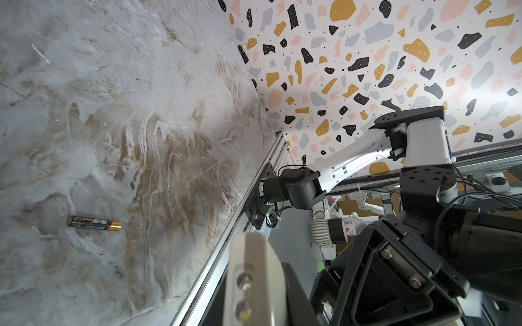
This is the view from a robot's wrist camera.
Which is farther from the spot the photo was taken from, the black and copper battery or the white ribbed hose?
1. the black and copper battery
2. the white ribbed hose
2
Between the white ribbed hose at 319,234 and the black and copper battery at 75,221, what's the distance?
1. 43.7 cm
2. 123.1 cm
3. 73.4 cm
3
